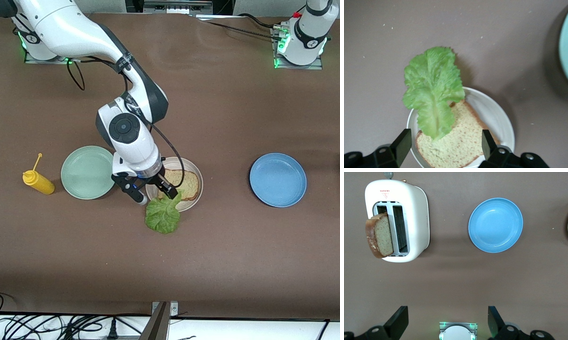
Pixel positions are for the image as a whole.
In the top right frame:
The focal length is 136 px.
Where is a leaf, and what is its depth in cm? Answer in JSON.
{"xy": [433, 97], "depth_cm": 21.0}
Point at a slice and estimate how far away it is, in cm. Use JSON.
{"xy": [459, 140], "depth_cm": 24.9}
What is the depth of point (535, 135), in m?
0.24
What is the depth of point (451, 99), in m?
0.21
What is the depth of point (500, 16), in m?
0.22
